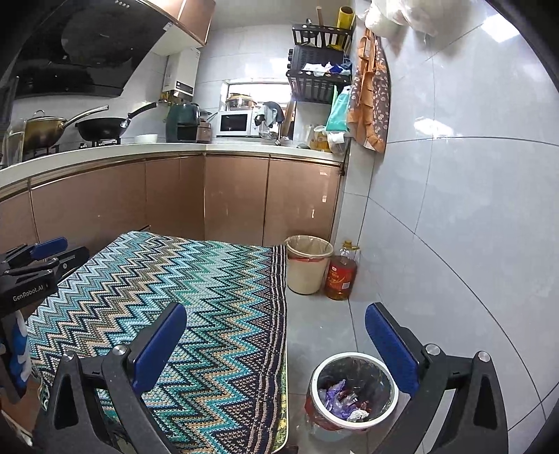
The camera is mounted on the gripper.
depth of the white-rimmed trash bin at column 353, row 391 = 53.6 centimeters
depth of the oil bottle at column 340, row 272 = 115.0 centimeters
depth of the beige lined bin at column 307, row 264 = 113.3 centimeters
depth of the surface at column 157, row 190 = 92.1 centimeters
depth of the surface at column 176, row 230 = 116.6 centimeters
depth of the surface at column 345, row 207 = 115.6 centimeters
